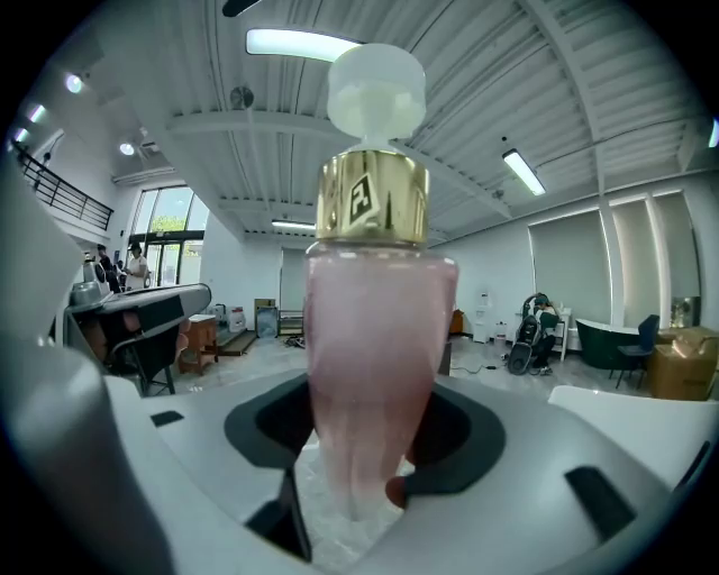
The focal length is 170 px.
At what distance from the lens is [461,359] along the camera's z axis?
2556mm

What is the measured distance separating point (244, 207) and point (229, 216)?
80.6cm

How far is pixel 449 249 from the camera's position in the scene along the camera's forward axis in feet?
15.385

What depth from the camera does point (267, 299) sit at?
15.292 feet

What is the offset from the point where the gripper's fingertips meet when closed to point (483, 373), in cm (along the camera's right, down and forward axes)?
(175.4, 119.3, 188.6)

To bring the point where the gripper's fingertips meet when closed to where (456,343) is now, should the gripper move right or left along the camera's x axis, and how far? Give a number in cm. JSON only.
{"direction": "right", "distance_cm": 219.5}

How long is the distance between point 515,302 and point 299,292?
580.5 cm

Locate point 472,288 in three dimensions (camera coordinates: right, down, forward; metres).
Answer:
(2.885, 0.020, 4.014)

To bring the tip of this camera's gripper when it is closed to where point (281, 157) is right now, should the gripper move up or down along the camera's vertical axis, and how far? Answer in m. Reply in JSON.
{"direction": "up", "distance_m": 1.803}

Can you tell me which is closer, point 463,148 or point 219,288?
point 463,148

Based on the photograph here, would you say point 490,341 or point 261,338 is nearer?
point 490,341

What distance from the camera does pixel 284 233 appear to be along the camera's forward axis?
4764mm

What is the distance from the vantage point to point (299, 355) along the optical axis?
3.081 meters

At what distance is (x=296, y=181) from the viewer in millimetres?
2387

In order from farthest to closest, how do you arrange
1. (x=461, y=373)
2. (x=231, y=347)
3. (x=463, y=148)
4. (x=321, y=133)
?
(x=231, y=347), (x=461, y=373), (x=463, y=148), (x=321, y=133)

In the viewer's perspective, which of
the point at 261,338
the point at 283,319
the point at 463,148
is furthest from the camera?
the point at 283,319

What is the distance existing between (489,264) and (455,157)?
112.05 inches

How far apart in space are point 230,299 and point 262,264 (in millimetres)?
1434

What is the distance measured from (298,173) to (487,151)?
266.8 centimetres

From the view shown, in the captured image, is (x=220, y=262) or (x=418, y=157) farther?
(x=220, y=262)

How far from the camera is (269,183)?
7.697 feet

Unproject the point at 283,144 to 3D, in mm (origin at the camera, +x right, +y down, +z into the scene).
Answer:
(-970, -1761, 1609)

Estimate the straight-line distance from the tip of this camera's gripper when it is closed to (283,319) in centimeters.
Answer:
541.6

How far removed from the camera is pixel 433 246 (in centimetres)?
533.4

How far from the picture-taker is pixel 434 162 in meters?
1.879

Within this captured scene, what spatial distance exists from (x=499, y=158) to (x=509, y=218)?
175.4 cm

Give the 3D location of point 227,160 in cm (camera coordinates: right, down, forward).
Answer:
(-187.8, -177.3, 164.9)
